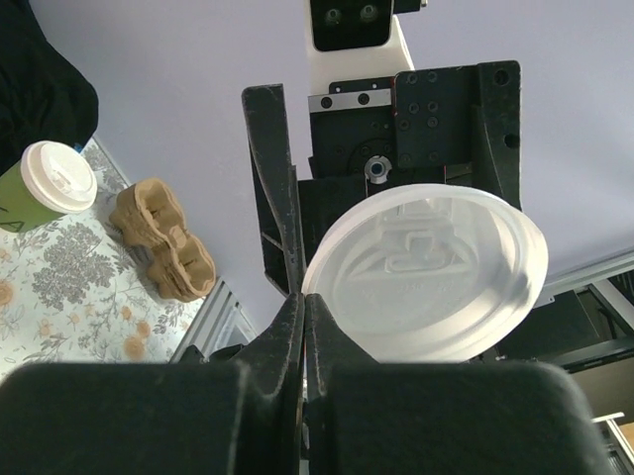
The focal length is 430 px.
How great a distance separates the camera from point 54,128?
1.927 feet

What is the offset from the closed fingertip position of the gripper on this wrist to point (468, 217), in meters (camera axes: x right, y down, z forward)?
(0.060, -0.028, 0.010)

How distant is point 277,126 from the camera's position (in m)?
0.213

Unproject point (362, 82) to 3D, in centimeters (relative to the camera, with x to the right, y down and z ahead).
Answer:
(2.5, -8.6, 23.7)

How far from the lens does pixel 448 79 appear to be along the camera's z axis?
0.224 m

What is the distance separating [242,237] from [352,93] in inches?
27.35

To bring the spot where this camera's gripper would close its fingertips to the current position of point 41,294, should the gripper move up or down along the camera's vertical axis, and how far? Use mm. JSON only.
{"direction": "down", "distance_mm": 52}

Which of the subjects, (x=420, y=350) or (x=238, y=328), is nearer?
(x=420, y=350)

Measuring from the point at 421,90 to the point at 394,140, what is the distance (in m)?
0.029

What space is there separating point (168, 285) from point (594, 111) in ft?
2.538

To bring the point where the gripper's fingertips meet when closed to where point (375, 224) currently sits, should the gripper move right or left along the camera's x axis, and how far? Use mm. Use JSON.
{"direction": "right", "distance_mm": 25}

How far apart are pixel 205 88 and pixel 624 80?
70.6 centimetres

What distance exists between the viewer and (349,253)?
160mm

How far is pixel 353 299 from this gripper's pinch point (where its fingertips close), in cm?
2.7

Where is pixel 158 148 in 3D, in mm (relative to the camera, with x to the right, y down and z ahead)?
(-309, -172, 823)

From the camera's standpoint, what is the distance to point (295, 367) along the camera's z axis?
0.083 meters

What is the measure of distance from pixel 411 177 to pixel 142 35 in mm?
685

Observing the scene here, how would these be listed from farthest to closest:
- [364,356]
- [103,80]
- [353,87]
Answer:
[103,80]
[353,87]
[364,356]

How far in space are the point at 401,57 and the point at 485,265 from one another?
0.132 metres

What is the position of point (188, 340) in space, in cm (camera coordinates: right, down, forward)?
(-23.0, 18.6, 75.7)

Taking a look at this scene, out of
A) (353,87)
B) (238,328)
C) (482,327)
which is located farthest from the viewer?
(238,328)

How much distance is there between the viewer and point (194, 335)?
77.6cm

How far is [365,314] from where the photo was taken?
17.3 centimetres

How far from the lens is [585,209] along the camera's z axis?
794 mm

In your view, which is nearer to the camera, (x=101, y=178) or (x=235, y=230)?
(x=101, y=178)

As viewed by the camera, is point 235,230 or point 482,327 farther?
point 235,230

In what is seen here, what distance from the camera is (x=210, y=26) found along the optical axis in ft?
2.375
